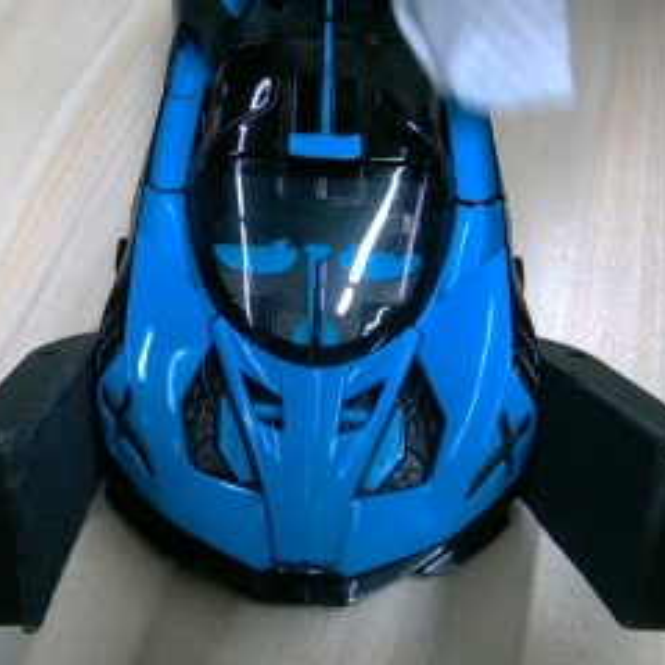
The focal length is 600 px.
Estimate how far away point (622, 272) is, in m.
0.123
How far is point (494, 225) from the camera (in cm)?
8.4
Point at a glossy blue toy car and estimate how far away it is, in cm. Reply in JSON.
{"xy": [317, 339], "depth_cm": 7.9}
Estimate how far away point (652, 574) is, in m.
0.066
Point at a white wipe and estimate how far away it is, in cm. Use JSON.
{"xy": [489, 45], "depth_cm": 9.8}
